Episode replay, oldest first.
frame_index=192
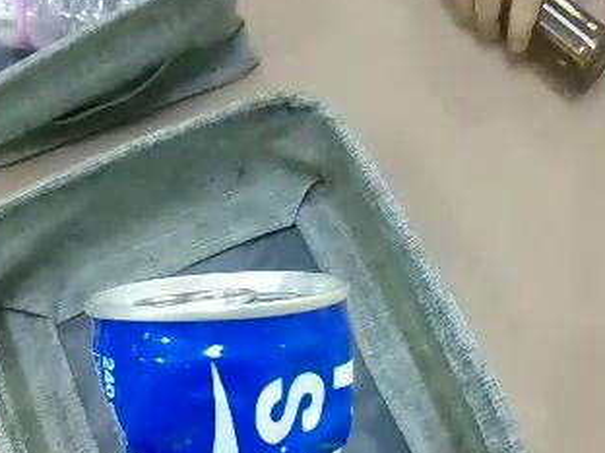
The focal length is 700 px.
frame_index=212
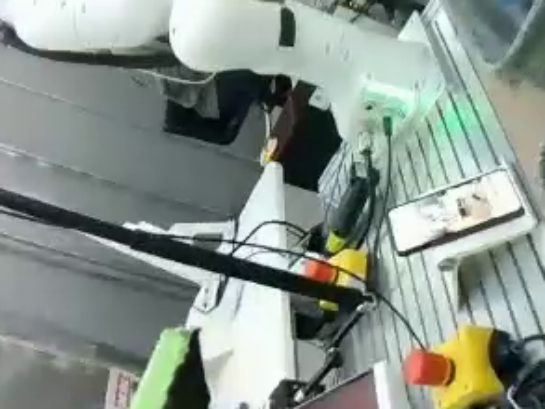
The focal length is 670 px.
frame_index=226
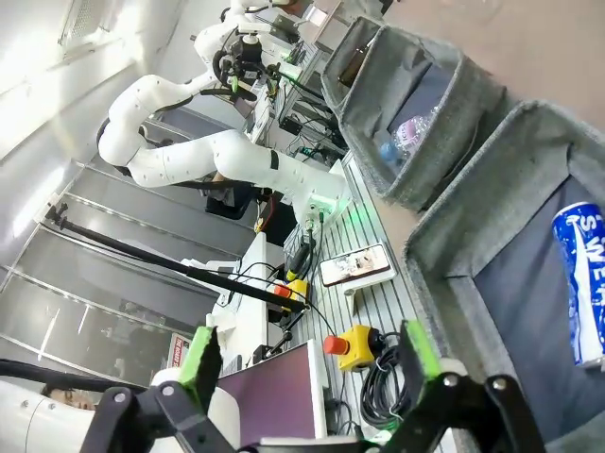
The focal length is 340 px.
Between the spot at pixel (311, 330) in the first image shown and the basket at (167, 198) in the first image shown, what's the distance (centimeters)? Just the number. 31.1
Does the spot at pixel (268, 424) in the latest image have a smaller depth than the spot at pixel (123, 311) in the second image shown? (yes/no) yes
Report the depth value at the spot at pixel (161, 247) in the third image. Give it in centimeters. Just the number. 350.0
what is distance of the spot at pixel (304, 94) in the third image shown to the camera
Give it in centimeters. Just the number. 212.5
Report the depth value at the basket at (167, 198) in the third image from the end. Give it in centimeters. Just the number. 41.3
